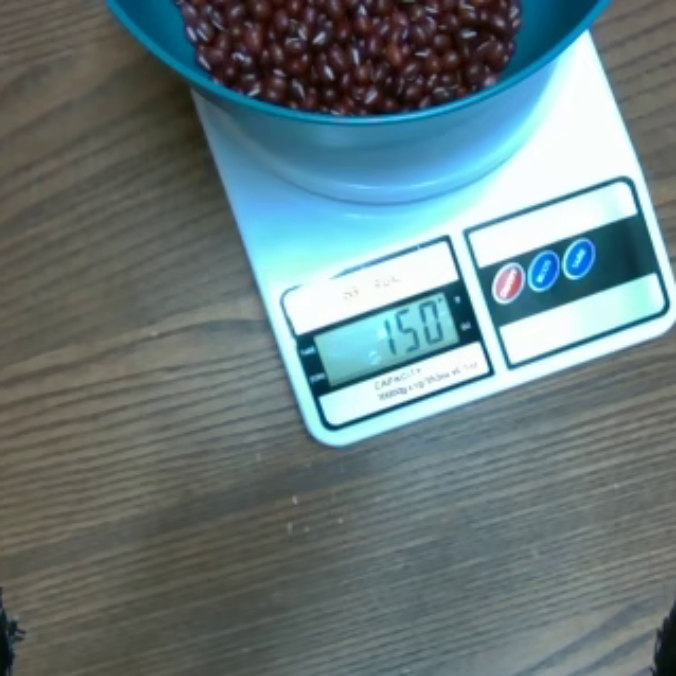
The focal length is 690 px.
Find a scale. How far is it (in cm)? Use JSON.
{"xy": [592, 159], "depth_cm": 26.0}
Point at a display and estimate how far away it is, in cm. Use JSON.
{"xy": [397, 331], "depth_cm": 26.1}
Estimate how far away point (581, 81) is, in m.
0.262
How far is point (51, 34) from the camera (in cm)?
28.6
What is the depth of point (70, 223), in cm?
28.1
